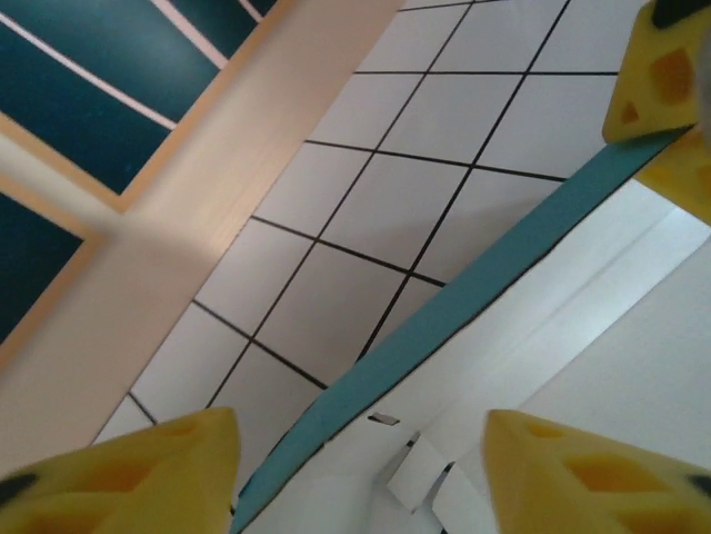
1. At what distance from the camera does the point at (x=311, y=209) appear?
40.5 centimetres from the camera.
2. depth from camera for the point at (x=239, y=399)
The camera is 33.4 centimetres from the point at (x=239, y=399).
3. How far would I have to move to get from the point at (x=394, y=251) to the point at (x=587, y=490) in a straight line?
About 27.7 centimetres.
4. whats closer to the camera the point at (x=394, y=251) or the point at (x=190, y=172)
The point at (x=394, y=251).
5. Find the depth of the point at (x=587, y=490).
It's about 6.1 centimetres away.
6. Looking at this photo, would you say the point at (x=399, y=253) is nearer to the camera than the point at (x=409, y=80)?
yes
